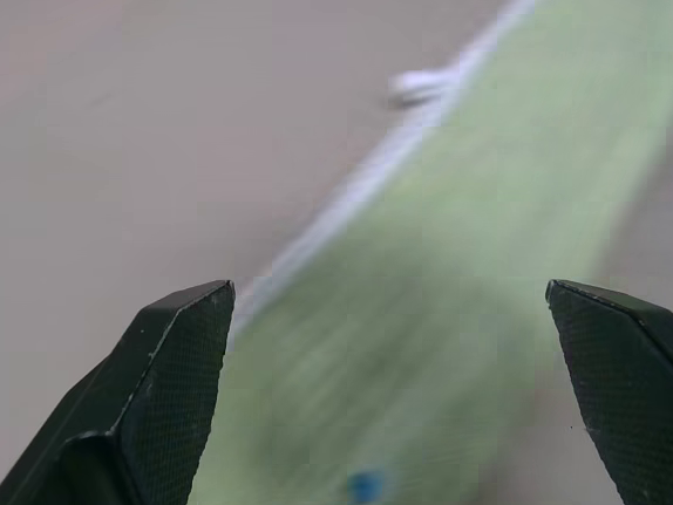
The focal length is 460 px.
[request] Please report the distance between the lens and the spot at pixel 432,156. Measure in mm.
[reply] That's 217 mm.
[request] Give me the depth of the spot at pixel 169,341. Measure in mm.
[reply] About 70 mm.
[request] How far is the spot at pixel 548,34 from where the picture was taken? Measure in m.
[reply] Maybe 0.25 m.
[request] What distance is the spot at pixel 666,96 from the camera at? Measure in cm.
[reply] The camera is 21 cm from the spot at pixel 666,96.
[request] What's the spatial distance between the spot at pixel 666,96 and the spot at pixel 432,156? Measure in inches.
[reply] The distance is about 5 in.
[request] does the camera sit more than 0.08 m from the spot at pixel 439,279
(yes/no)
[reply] Yes.
